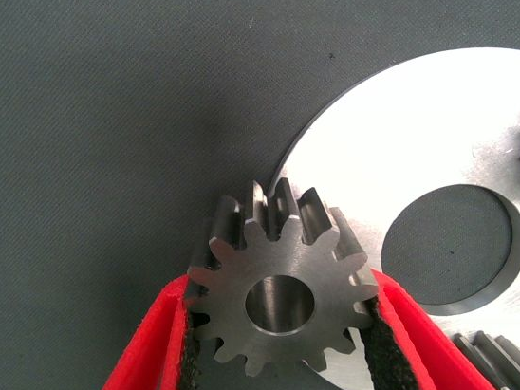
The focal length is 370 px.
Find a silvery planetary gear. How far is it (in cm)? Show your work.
Position in the image: (279, 302)
Edge pixels: (189, 283), (369, 269)
Size in pixels = sqrt((369 - 189)^2 + (283 - 269)^2) = 181 px
Real size ≈ 4.1 cm
Distance = focal length * real size / size in pixels = 370 * 4.1 / 181 = 8.4 cm
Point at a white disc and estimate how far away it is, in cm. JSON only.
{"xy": [411, 139], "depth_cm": 11.9}
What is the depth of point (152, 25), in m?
0.12
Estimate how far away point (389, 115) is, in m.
0.12
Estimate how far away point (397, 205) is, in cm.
12.5
